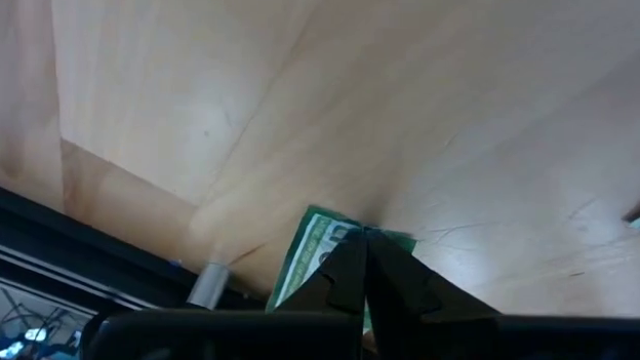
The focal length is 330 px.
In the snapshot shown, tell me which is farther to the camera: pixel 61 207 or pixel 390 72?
pixel 61 207

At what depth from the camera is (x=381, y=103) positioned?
65 mm

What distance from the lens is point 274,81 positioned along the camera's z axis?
0.226 ft

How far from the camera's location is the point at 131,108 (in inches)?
3.07

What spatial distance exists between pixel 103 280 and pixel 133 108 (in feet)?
0.29

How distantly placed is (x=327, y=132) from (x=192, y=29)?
0.03m

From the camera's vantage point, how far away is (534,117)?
0.06 m

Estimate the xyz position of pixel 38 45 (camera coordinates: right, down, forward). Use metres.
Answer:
(-0.061, -0.029, 0.073)

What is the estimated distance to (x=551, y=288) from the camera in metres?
0.09

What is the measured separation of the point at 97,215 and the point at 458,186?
0.392ft

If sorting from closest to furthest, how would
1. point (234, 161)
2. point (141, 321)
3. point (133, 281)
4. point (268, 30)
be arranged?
point (141, 321)
point (268, 30)
point (234, 161)
point (133, 281)

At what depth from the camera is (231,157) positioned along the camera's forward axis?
0.273ft

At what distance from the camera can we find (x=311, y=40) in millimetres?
63

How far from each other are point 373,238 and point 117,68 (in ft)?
0.24

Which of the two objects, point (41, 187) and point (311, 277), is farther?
point (41, 187)

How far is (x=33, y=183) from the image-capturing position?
0.11 m

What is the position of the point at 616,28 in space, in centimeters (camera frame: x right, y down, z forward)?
(4.7, -2.4, 5.1)

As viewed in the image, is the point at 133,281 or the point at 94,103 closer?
the point at 94,103

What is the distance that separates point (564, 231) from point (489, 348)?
2.14 inches

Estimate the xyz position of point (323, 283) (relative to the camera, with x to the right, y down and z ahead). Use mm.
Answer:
(1, 21, 66)

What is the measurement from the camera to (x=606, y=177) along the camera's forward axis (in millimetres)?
70

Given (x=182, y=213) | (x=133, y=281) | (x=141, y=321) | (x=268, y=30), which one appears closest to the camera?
(x=141, y=321)

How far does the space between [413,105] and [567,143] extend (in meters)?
0.03
